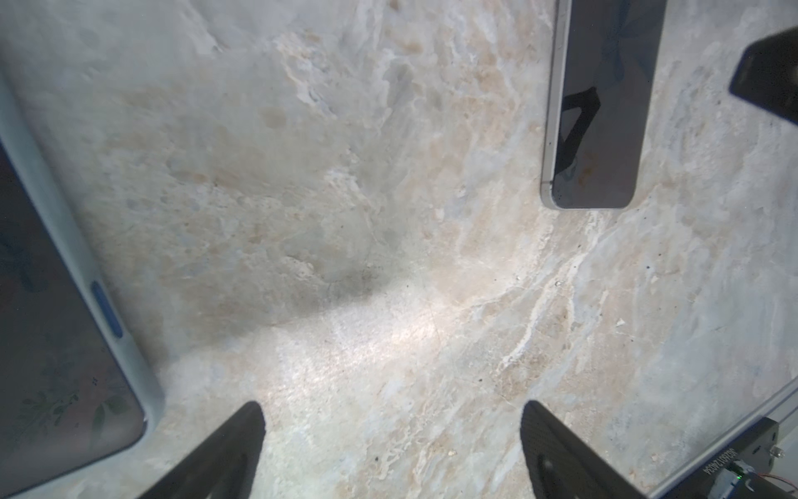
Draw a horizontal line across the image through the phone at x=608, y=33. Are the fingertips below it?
Yes.
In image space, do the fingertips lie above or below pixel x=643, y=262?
The fingertips appear below pixel x=643, y=262 in the photo.
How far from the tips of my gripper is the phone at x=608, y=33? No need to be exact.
Looks like 21cm.
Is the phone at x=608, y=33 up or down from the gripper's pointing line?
Shift up.
